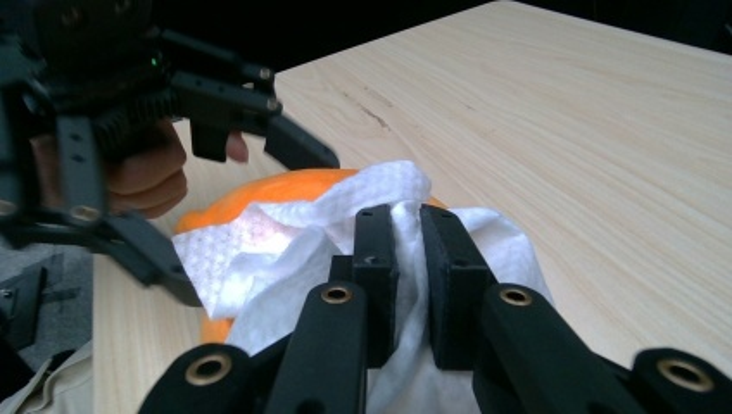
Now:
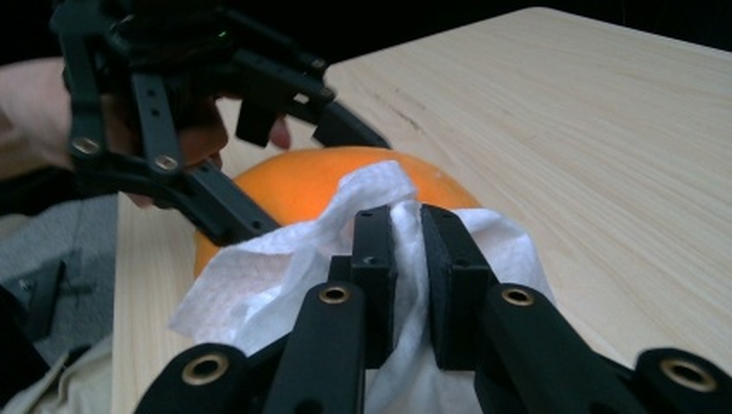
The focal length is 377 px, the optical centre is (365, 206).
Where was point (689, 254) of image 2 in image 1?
[626, 237]
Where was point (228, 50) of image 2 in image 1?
moved
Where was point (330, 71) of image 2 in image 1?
[301, 70]
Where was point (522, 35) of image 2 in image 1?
[487, 29]
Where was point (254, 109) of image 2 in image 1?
moved
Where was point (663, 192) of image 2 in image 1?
[608, 180]
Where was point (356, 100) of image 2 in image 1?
[326, 99]
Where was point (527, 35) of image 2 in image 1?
[492, 28]
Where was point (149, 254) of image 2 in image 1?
hidden
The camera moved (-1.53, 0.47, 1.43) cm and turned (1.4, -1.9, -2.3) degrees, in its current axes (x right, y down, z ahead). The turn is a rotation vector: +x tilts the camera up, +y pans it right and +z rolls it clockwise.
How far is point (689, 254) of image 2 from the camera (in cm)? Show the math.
In image 1: (626, 237)
Lens distortion: small
With the camera's turn undone = (626, 237) rotated by (-1.4, 1.9, 2.3) degrees = (644, 258)
Parallax in x = 644 − 689 = -45 px
Pixels from centre = 644 − 365 = 279 px
Depth = (focal length × move right − pixels from centre × move ahead) / parallax = (377 × (-1.53) − 279 × 1.43) / (-45) = (-576.81 − 398.97) / (-45) = -975.78 / (-45) = 21.7 cm
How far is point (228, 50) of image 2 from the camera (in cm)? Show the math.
In image 1: it moved, so can't triangulate
Depth by eye ≈ 17.3 cm
